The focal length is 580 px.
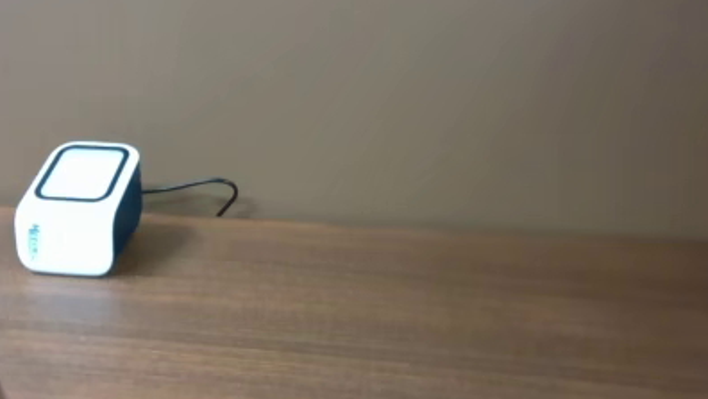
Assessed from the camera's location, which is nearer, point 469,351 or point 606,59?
point 469,351

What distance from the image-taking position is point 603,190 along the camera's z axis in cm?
63.2

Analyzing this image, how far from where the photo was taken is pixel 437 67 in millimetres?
580

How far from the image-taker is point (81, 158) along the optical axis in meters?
0.532

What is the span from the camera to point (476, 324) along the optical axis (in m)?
0.472

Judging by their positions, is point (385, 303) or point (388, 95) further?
point (388, 95)

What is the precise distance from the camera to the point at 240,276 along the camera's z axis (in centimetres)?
51.3

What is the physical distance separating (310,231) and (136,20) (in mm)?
272

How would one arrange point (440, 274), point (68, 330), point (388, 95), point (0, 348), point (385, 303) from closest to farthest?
1. point (0, 348)
2. point (68, 330)
3. point (385, 303)
4. point (440, 274)
5. point (388, 95)

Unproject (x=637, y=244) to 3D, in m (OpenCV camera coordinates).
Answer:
(0.294, 0.048, 0.638)

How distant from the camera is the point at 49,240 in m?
0.475

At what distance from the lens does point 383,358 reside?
418 mm

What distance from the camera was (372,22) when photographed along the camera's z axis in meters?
0.564

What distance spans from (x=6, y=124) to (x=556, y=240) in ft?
1.972

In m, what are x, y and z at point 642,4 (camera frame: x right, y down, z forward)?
(0.257, -0.174, 0.564)

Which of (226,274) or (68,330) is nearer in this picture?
(68,330)

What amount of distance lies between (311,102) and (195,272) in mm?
207

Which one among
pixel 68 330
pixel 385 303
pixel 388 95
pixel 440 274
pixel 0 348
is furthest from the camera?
pixel 388 95

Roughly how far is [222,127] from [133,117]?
95mm

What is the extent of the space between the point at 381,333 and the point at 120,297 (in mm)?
217

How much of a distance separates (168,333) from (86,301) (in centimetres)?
8.9

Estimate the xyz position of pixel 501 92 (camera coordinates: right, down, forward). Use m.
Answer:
(0.141, -0.103, 0.591)

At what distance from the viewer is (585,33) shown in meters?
0.572
